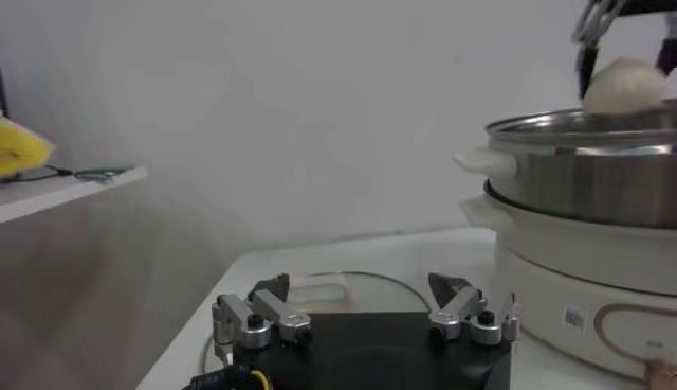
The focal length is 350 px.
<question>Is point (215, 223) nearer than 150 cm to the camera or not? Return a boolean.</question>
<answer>true</answer>
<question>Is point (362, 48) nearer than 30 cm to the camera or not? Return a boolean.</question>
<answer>false</answer>
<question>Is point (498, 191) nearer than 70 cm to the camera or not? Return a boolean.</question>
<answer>true</answer>
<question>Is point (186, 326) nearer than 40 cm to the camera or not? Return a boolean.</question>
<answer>false</answer>
